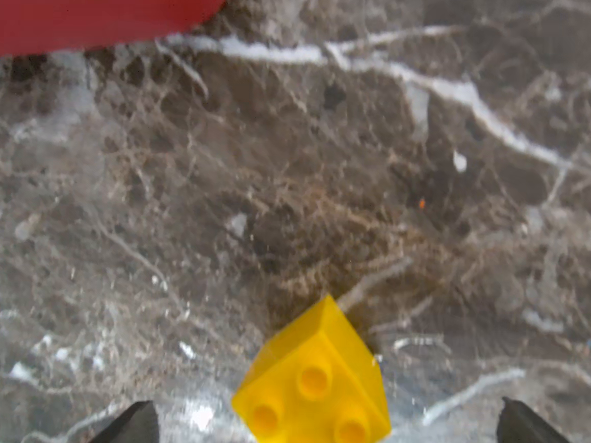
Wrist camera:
How far is the yellow brick displaced sideways from the gripper fingers? Roughly is fine.
That's 5 millimeters left.
Please tell me if, in the camera image, the end effector must shift up or down to be aimed at the yellow brick.
Up, as the camera sees it.
